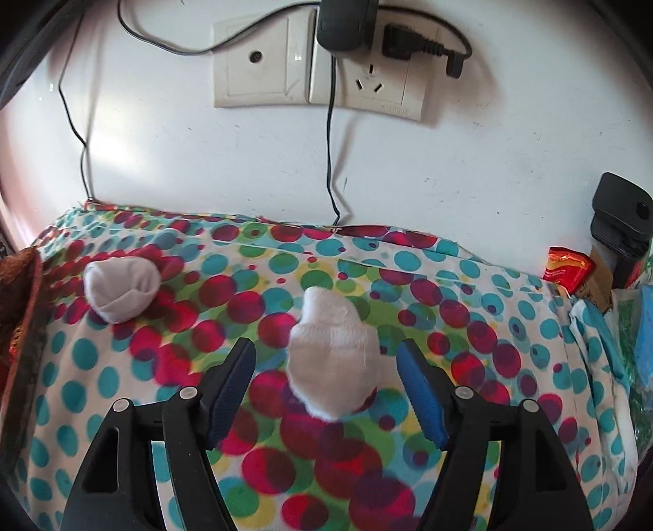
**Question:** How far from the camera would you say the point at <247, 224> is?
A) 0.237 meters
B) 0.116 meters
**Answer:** A)

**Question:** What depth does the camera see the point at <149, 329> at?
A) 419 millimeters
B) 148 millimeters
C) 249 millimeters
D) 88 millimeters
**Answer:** B)

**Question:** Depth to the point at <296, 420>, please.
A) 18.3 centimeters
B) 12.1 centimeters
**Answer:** B)

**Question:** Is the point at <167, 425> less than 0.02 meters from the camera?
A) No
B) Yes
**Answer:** A)

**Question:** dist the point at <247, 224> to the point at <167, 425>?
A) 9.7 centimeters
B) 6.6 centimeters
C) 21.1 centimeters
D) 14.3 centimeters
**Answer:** C)

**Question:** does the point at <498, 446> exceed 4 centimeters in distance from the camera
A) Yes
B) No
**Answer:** A)

